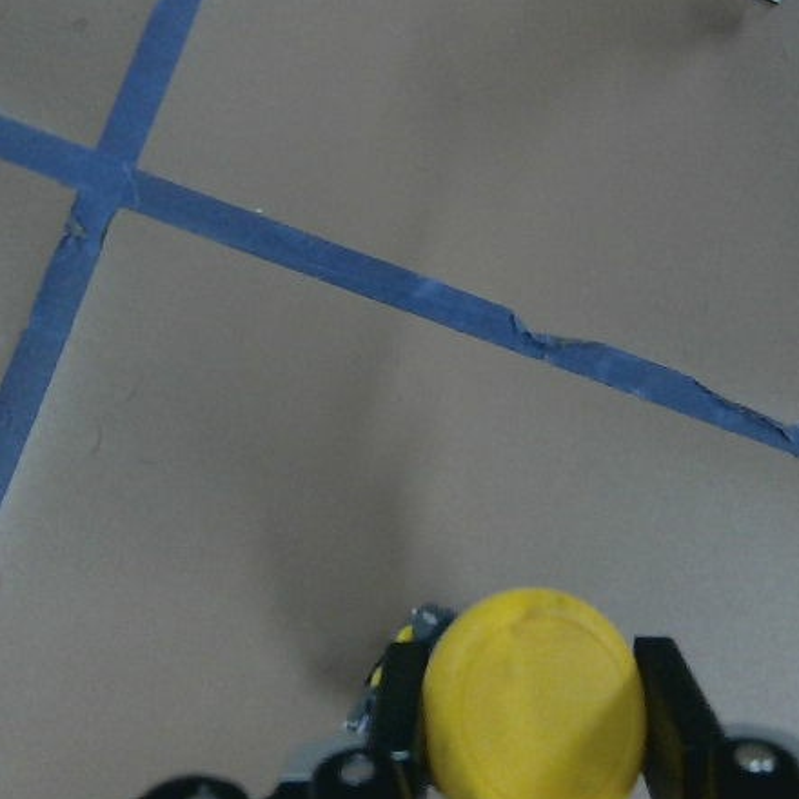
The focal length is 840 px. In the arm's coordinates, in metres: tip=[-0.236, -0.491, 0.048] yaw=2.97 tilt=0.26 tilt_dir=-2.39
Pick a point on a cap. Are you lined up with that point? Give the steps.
Cap: pixel (532, 725)
Spot straight below the gripper: (530, 693)
Error right in the picture ≈ -0.004 m
Error up in the picture ≈ 0.001 m
Picture right, in the arm's axes = (cos(yaw), sin(yaw)) = (cos(2.97), sin(2.97)) = (-0.985, 0.171)
Picture up, in the arm's axes = (-sin(yaw), cos(yaw)) = (-0.171, -0.985)
Move = error right × picture right + error up × picture up = -0.004 × (-0.985, 0.171) + 0.001 × (-0.171, -0.985) = (0.004, -0.002) m
Target = tip + move = (-0.236, -0.491) + (0.004, -0.002) = (-0.232, -0.493) m
Length of the move = √(0.004² + (-0.002)²) = 0.004 m
Lined up (within 0.02 m)? 0.004 < 0.02, so yes
